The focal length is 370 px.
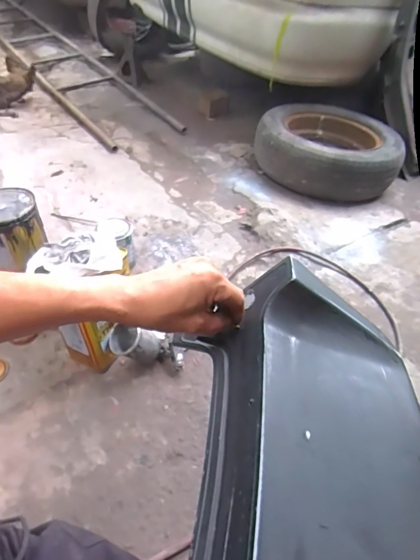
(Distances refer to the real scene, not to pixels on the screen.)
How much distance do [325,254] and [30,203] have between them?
0.87m

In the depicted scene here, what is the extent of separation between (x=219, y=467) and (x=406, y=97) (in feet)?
5.63

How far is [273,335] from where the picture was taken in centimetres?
38.8

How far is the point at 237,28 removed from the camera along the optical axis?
1.49 meters

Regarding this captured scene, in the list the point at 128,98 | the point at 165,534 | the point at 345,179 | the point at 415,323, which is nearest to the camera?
the point at 165,534

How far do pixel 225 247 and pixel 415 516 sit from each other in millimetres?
958

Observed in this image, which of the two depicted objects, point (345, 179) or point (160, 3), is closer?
point (345, 179)

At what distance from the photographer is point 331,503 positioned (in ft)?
0.96

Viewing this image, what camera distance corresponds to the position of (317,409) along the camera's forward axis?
343mm

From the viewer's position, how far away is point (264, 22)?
1397 millimetres

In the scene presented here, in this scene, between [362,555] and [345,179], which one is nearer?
[362,555]

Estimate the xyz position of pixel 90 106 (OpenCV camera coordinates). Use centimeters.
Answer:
(-61.8, -89.8, 192.0)

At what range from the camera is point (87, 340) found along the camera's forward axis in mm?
789

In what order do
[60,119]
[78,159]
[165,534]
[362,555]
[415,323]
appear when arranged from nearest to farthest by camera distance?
1. [362,555]
2. [165,534]
3. [415,323]
4. [78,159]
5. [60,119]

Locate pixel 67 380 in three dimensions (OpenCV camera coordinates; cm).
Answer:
(-32.4, 22.9, 84.2)

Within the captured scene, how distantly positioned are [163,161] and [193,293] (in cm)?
130.1

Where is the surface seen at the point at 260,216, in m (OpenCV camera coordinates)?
(0.174, -0.221, 1.285)

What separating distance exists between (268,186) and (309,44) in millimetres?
577

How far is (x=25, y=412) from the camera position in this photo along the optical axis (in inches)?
30.79

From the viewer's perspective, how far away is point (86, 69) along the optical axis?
2183mm

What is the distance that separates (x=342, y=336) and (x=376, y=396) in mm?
63

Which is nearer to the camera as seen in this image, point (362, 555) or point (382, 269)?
point (362, 555)

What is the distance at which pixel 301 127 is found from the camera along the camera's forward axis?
1.63m
